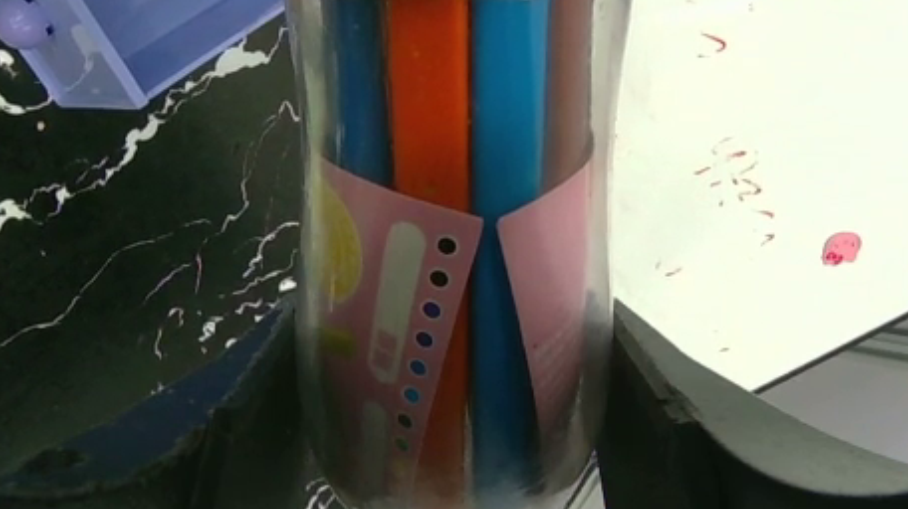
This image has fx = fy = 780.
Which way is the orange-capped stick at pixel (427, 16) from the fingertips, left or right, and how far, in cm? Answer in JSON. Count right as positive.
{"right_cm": -0.2}
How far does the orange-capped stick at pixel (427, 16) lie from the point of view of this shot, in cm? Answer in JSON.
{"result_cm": 7.8}
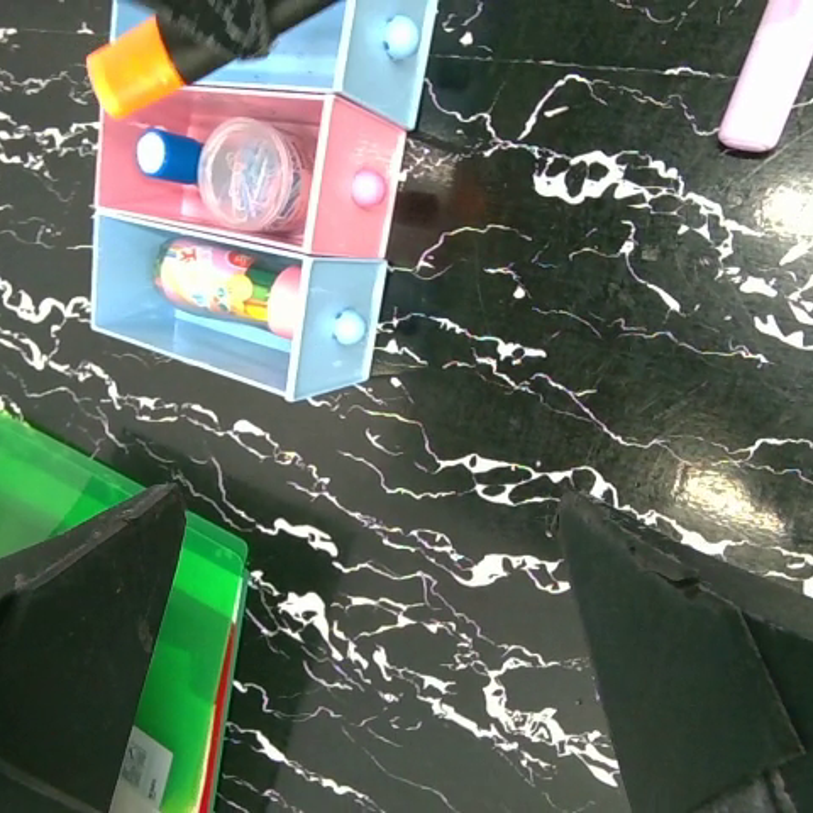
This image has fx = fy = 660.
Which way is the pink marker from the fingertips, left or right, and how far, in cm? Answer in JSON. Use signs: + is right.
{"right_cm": 16.7}
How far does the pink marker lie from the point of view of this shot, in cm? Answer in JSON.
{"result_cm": 26.4}
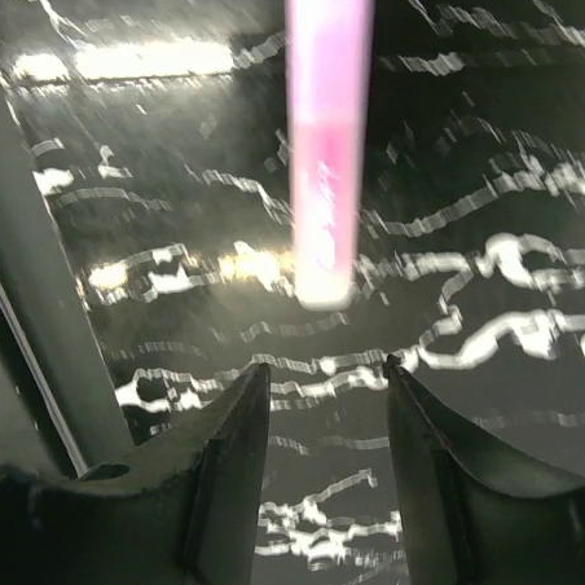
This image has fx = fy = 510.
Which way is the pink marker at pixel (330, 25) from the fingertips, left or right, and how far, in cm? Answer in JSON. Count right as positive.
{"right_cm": 0.2}
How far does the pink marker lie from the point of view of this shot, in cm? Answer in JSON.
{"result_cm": 14.6}
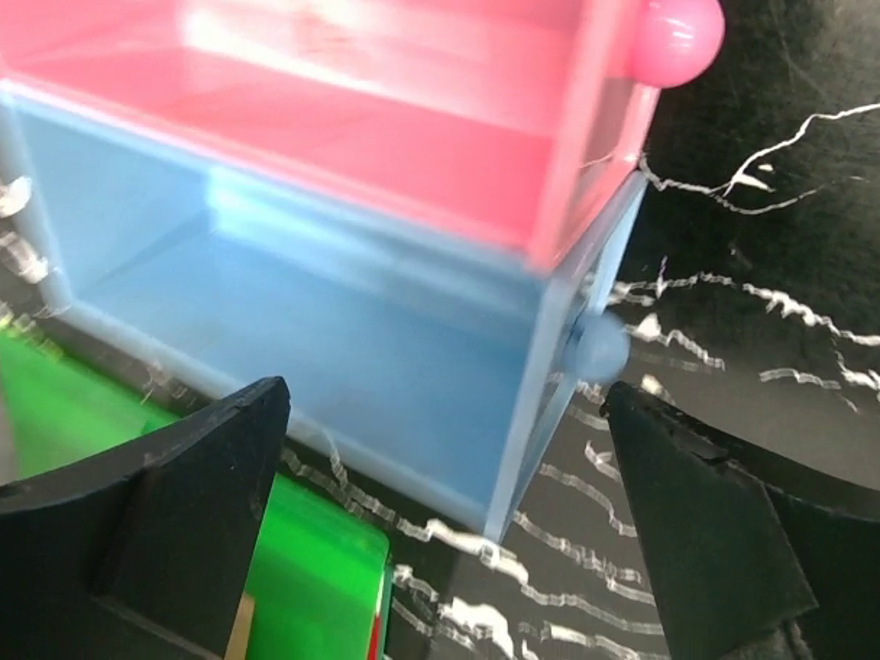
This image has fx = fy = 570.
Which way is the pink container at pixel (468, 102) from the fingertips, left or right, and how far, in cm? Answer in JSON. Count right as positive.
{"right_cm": 0.5}
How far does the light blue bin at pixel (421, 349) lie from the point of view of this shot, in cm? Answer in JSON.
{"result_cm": 19.2}
